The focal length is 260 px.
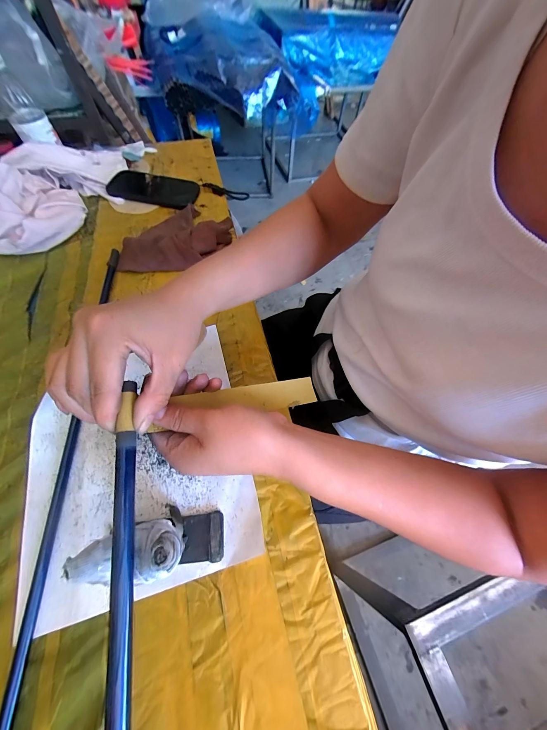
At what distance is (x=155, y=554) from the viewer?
0.577 ft

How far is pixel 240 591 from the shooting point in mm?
243

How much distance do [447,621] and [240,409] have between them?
20.47 inches

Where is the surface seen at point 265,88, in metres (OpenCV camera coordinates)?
(-0.031, -1.073, 1.026)

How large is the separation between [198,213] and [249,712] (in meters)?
0.640

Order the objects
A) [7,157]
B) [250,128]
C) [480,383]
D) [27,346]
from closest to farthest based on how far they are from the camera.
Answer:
[480,383], [27,346], [7,157], [250,128]

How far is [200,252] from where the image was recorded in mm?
427

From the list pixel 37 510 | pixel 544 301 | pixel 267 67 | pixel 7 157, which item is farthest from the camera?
pixel 267 67

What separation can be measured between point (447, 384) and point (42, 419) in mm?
406

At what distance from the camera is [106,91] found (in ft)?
2.223

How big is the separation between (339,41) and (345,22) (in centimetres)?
9.9

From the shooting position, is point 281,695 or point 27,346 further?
point 27,346

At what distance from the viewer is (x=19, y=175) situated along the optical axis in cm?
45.7

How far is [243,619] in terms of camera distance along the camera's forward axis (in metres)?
0.234

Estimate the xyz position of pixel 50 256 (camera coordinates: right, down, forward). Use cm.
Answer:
(-35.9, -17.5, 42.6)

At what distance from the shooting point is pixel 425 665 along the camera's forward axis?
0.392 m

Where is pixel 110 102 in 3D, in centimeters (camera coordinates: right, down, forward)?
(-42.3, -68.1, 68.6)

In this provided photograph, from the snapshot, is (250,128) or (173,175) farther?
(250,128)

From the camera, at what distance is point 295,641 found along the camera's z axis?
0.229m

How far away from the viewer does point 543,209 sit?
13.3cm

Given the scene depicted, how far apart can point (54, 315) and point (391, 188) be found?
452mm

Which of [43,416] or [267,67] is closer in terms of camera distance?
[43,416]

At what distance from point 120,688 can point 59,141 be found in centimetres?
77.7
